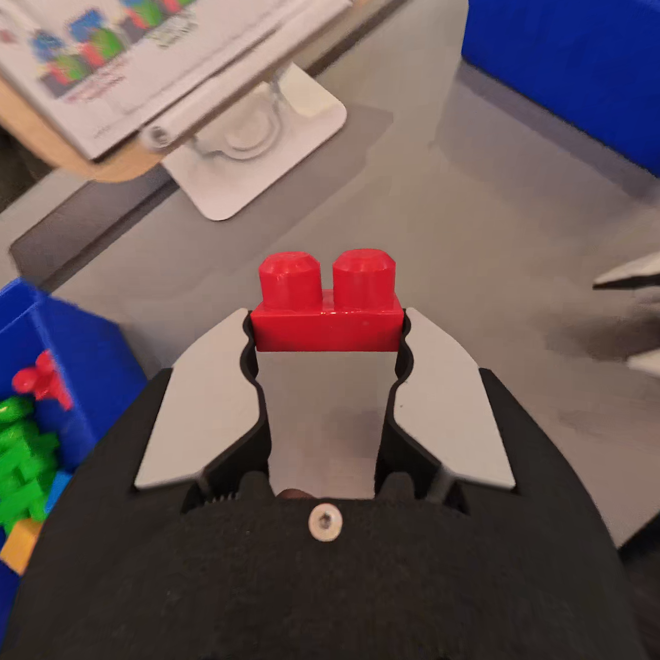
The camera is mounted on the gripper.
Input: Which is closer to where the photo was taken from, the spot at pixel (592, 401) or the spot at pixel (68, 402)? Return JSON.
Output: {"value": "spot at pixel (592, 401)"}
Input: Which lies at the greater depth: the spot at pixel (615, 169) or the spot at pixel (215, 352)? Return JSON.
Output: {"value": "spot at pixel (615, 169)"}
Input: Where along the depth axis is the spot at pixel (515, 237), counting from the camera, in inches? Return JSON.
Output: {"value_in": 11.3}
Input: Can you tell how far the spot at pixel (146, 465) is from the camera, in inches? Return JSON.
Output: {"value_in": 2.4}
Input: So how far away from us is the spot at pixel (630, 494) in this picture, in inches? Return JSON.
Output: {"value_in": 8.9}
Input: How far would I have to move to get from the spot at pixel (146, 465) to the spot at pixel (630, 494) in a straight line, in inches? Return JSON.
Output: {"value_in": 13.7}
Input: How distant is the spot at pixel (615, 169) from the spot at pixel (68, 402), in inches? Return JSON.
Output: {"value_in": 24.2}
